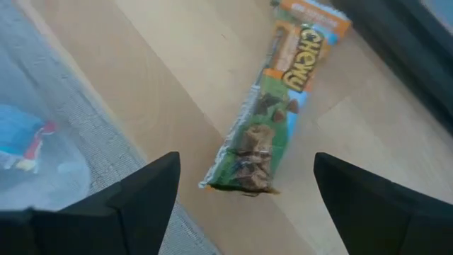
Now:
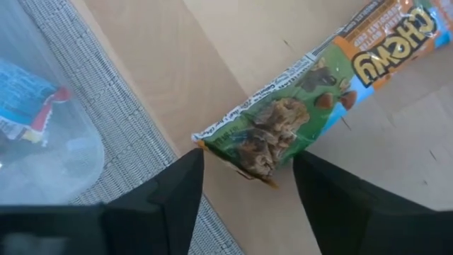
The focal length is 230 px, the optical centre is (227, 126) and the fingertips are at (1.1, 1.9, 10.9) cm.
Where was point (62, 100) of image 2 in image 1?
[51, 132]
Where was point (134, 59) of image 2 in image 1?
[111, 93]
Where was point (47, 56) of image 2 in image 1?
[35, 96]
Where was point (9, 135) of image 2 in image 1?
[5, 166]
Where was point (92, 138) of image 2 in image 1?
[78, 162]
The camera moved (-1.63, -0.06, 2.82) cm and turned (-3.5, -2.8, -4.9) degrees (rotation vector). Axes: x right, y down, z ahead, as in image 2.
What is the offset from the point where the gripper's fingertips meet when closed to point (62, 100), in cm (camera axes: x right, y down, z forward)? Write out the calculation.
Match in image 1: (51, 132)
Lens distortion: small
With the camera's turn undone = (51, 132) rotated by (3.5, 2.8, 4.9) degrees = (69, 104)
Parallax in x = 69 - 62 = 7 px, too small to triangulate
Depth by eye ~ 12.8 cm
Right of the camera = (x - centre x) * depth / focal length = (62 - 227) * 12.8 / 230 = -9.2 cm
Down from the camera = (y - centre y) * depth / focal length = (100 - 126) * 12.8 / 230 = -1.4 cm
From the fingertips = (right, down, depth) - fingertips = (-9.2, -1.4, 12.8) - (1.1, 1.9, 10.9) = (-10.3, -3.3, 1.9) cm
Between the fingers? no
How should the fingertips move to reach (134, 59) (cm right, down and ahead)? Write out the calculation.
Match in image 1: (111, 93)
Lens distortion: small
With the camera's turn undone = (111, 93) rotated by (3.5, 2.8, 4.9) degrees = (127, 70)
Parallax in y = 70 - 59 = 11 px
Pixels from centre = 70 - 126 = -56 px
Depth = (focal length * move down - pixels from centre * move ahead) / parallax = (230 * (-0.06) - (-56) * 2.82) / 11 = (-13.8 - (-157.92)) / 11 = 144.12 / 11 = 13.1 cm
Right of the camera = (x - centre x) * depth / focal length = (134 - 227) * 13.1 / 230 = -5.3 cm
Down from the camera = (y - centre y) * depth / focal length = (59 - 126) * 13.1 / 230 = -3.8 cm
From the fingertips = (right, down, depth) - fingertips = (-5.3, -3.8, 13.1) - (1.1, 1.9, 10.9) = (-6.4, -5.7, 2.2) cm
Between the fingers? no
